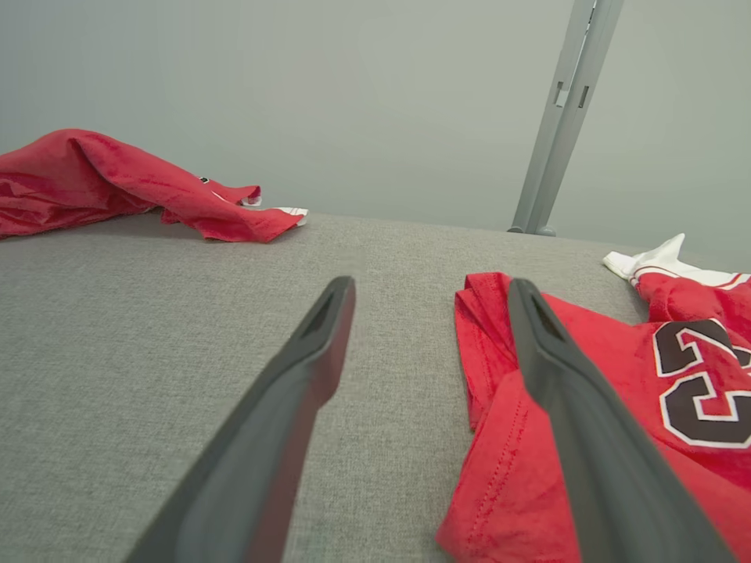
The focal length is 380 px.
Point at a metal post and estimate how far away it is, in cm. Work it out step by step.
Position in the image: (563, 118)
Edge pixels: (544, 108), (584, 119)
Size in the image = √((584 - 544)² + (119 - 108)²) = 41 px
Real size ≈ 7.4 cm
Depth = focal length × real size / size in the image = 380 × 7.4 / 41 = 68.6 cm
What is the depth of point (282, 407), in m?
0.067
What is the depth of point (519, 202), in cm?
72.5
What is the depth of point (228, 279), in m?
0.286
